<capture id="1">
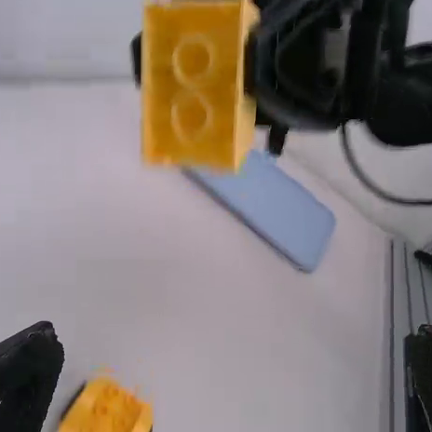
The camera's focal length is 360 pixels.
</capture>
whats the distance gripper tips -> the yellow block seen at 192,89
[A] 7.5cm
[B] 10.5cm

A

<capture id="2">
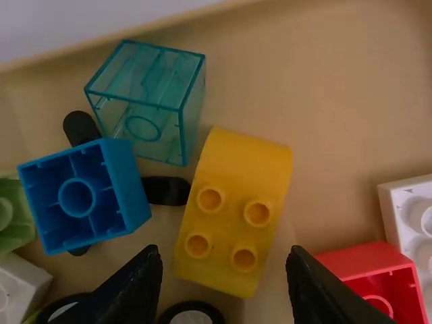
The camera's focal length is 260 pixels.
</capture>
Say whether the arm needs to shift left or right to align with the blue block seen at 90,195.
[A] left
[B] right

A

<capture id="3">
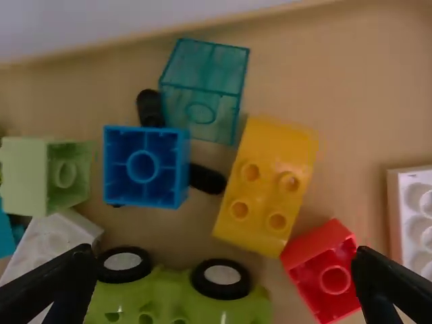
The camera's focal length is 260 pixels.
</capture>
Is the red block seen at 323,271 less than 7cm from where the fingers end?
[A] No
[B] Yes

B

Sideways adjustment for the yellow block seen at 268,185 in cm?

right: 1.9cm

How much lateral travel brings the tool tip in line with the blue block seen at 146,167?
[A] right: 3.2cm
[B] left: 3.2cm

B

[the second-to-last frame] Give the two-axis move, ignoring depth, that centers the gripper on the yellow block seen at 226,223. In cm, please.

right: 0.1cm, then up: 1.5cm

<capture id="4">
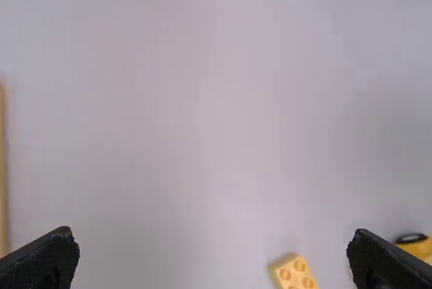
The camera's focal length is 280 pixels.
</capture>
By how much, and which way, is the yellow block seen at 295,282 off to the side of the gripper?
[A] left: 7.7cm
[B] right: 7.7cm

B

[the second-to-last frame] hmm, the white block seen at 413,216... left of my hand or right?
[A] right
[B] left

A

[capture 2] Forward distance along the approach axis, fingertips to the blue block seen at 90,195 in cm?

0.8cm

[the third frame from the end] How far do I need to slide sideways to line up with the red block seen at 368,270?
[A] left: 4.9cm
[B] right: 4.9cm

B

